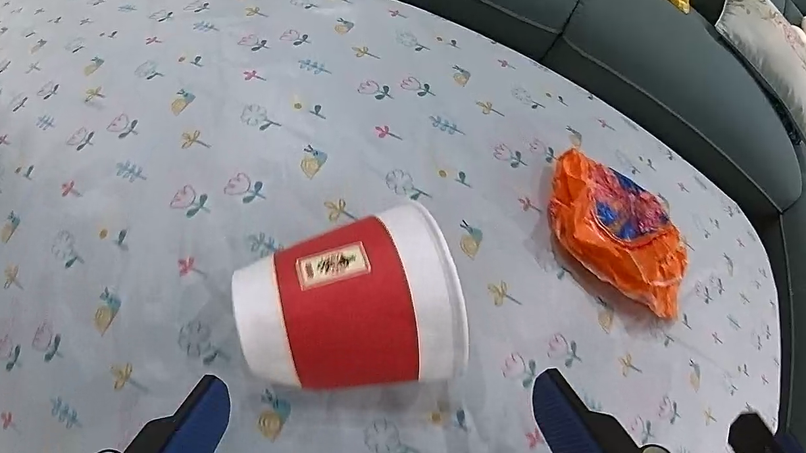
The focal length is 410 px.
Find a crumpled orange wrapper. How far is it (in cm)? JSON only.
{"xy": [616, 235], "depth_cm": 22.4}
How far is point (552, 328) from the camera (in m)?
0.205
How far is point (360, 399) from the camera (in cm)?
17.4
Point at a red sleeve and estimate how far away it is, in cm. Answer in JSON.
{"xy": [349, 308], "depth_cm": 14.8}
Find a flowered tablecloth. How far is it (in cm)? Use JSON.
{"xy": [112, 161], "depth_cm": 19.3}
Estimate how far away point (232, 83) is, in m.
0.229
